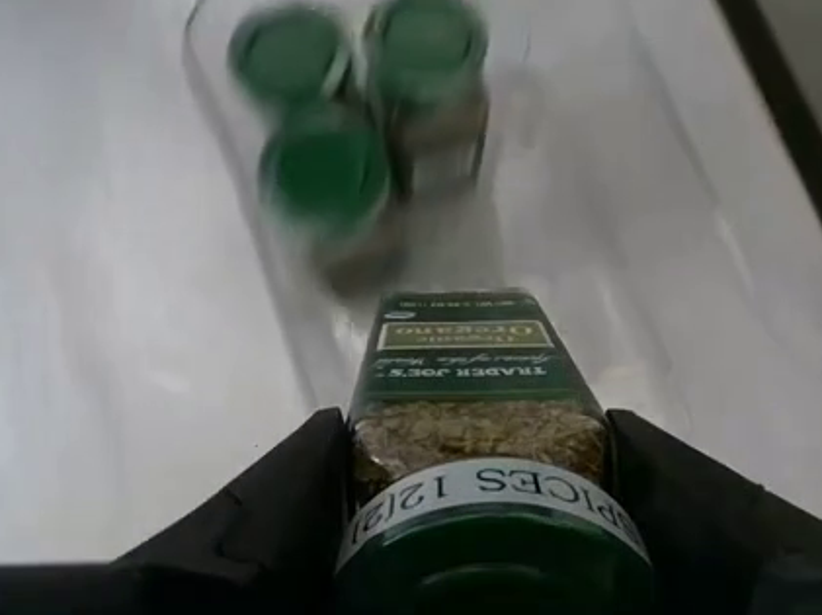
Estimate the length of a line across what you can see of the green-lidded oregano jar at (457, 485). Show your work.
Physical span ~ 3.2 cm
Edges: (352, 485), (606, 485)
Span in pixels = 606 - 352 = 254 px
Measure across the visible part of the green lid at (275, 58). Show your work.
Physical span ~ 4.1 cm
Edges: (233, 68), (347, 43)
Span in pixels = sqrt((347 - 233)**2 + (68 - 43)**2) = 117 px
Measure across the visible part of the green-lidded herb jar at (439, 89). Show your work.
Physical span ~ 4.1 cm
Edges: (372, 94), (483, 87)
Span in pixels = sqrt((483 - 372)**2 + (94 - 87)**2) = 111 px
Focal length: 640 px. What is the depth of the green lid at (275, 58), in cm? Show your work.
Depth = focal length * physical span / span in pixels = 640 * 4.1 / 117 = 22.4 cm
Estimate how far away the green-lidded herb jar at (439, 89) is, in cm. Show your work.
Depth = focal length * physical span / span in pixels = 640 * 4.1 / 111 = 23.6 cm
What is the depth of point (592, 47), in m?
0.34
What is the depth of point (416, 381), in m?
0.10
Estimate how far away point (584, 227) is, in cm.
32.3
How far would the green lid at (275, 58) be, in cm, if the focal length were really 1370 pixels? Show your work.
Depth = focal length * physical span / span in pixels = 1370 * 4.1 / 117 = 48.0 cm
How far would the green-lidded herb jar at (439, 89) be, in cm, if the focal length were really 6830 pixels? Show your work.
Depth = focal length * physical span / span in pixels = 6830 * 4.1 / 111 = 252.3 cm
